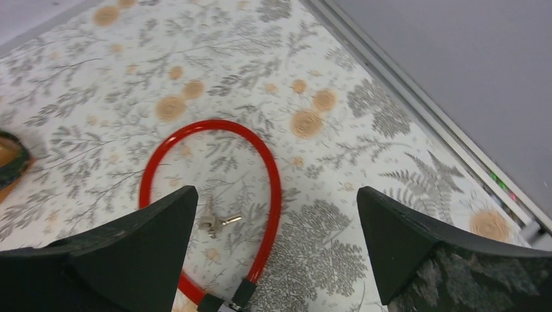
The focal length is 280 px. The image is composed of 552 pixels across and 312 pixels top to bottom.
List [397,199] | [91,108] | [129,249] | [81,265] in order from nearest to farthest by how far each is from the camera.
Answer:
[81,265] < [129,249] < [397,199] < [91,108]

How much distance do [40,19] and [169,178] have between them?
343 mm

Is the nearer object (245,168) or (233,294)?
(233,294)

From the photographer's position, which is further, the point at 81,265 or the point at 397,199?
the point at 397,199

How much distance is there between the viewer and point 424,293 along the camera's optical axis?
83mm

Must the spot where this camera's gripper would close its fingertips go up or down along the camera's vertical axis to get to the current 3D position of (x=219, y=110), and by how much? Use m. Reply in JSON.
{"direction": "up", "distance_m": 0.082}

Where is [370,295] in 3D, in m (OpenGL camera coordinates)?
(0.097, -0.144, -0.296)

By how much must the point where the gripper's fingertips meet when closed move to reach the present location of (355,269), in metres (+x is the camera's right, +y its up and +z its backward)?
(0.084, -0.101, -0.155)

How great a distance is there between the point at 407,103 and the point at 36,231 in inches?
19.13

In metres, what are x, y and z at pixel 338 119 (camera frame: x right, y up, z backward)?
(0.076, 0.050, -0.358)

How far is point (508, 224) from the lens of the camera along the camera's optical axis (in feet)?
1.015

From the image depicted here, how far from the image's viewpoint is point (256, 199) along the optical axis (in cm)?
33.3

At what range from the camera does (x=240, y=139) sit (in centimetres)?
35.6

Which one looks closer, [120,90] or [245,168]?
[245,168]

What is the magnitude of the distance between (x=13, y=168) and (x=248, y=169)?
26.9cm

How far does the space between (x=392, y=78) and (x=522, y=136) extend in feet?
0.525

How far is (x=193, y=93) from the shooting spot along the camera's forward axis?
380 millimetres

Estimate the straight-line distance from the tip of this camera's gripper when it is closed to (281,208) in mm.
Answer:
182

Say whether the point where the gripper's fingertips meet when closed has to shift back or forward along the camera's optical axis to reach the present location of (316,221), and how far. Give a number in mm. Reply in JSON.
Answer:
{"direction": "forward", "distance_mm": 172}

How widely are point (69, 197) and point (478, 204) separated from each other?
48.8 cm

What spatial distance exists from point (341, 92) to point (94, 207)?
1.118 ft

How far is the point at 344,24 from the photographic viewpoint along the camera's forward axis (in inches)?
15.95

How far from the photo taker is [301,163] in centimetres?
34.3

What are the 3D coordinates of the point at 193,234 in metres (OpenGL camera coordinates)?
(-0.098, -0.087, -0.324)

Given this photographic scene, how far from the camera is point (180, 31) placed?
413 mm

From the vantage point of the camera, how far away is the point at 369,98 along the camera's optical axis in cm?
36.4

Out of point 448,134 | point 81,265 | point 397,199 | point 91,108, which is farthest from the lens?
point 91,108
